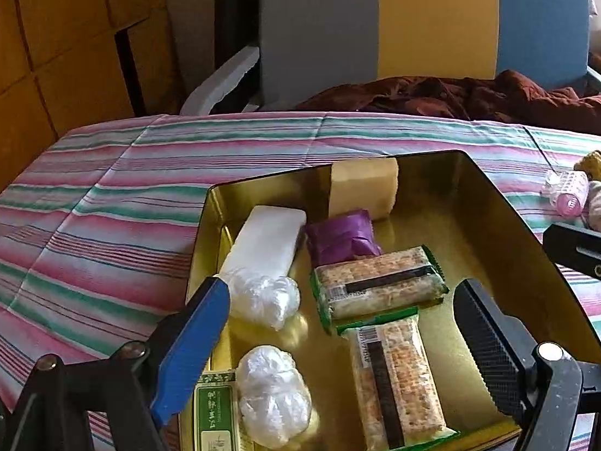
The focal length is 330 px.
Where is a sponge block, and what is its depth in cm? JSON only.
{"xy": [363, 185], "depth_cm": 31.6}
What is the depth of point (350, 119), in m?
0.523
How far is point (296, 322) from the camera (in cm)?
24.9
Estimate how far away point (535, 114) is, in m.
0.688
